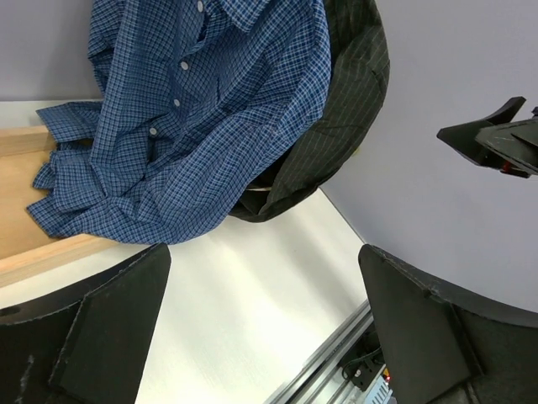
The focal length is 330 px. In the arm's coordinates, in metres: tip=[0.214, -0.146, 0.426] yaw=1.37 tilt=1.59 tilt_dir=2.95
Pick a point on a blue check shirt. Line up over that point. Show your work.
Blue check shirt: at (213, 84)
Spot straight below the gripper: below the image
Offset right in the image ~ -0.018 m
Offset up in the image ~ 0.348 m
Image right, in the arm's axes = (cos(yaw), sin(yaw)) = (cos(1.37), sin(1.37)) = (0.199, 0.980)
Image up, in the arm's axes = (-sin(yaw), cos(yaw)) = (-0.980, 0.199)
Move = offset right * image right + offset up * image up = -0.018 * (0.199, 0.980) + 0.348 * (-0.980, 0.199) = (-0.345, 0.052) m
Target = tip + move = (0.214, -0.146) + (-0.345, 0.052) = (-0.131, -0.094) m
Distance to move = sqrt((-0.345)**2 + 0.052**2) = 0.349 m
Lined up to begin with (within 0.02 m)? 0.349 >= 0.02, so no
